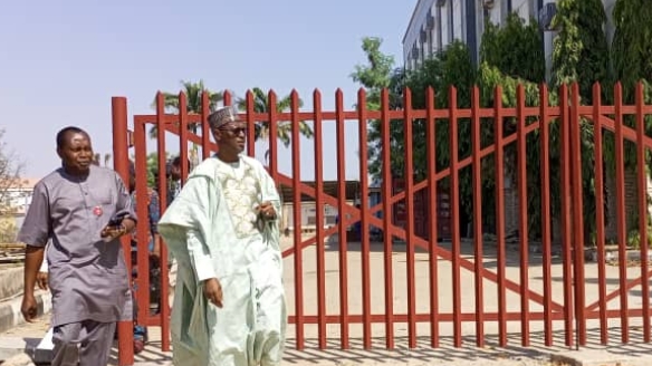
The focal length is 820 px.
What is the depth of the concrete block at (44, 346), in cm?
592.8
